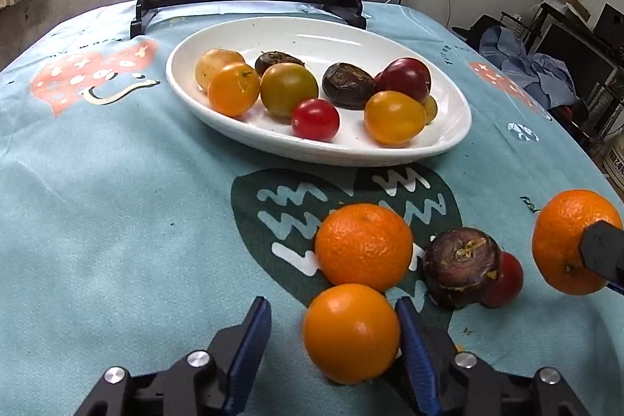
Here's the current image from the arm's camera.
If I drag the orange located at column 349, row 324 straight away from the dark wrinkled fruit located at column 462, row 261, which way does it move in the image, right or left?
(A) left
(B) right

A

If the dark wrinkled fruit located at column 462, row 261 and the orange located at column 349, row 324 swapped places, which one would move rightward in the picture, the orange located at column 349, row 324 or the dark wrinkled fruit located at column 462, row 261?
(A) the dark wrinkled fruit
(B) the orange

B

